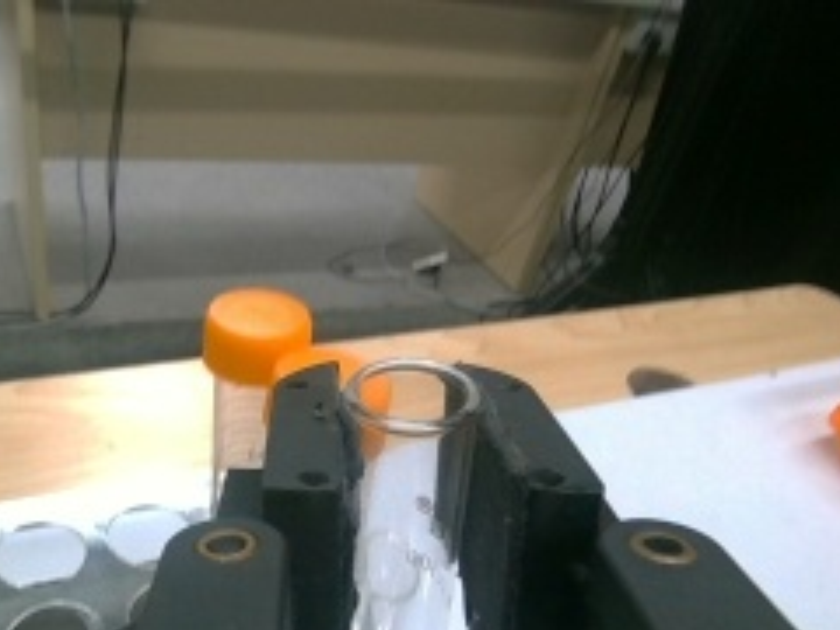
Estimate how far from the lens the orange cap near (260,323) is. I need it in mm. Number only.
146
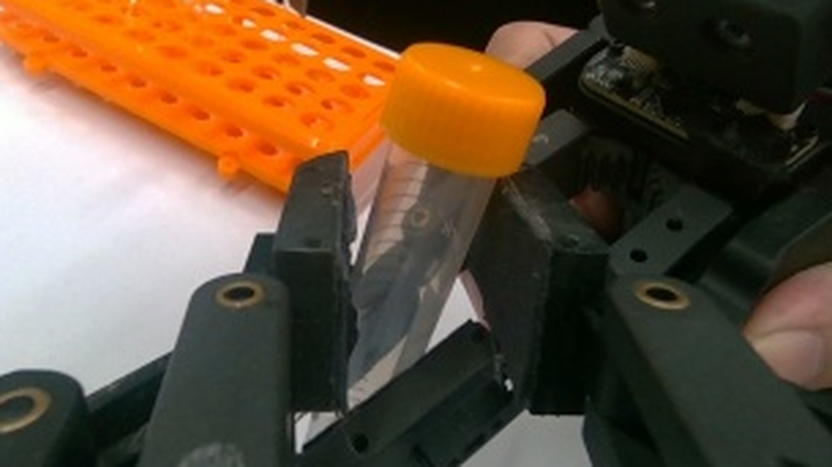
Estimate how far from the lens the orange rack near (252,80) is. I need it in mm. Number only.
311
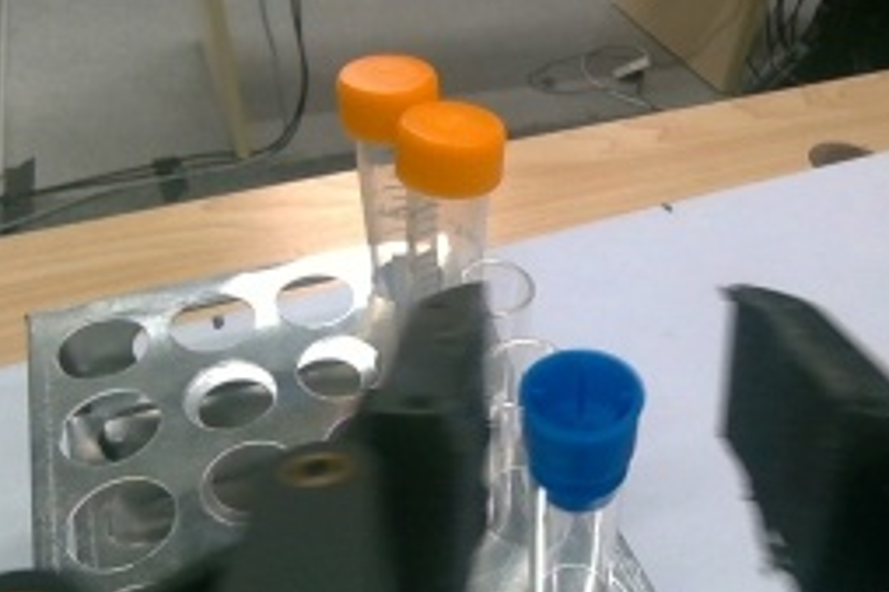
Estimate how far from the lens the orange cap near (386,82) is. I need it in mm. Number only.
154
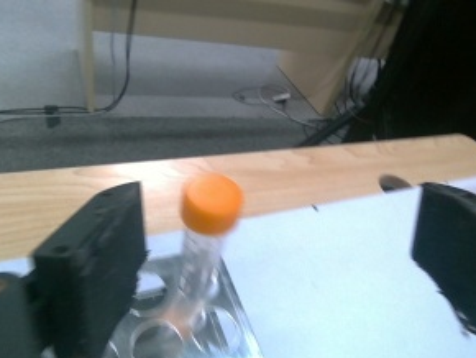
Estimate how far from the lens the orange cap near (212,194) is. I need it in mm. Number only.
122
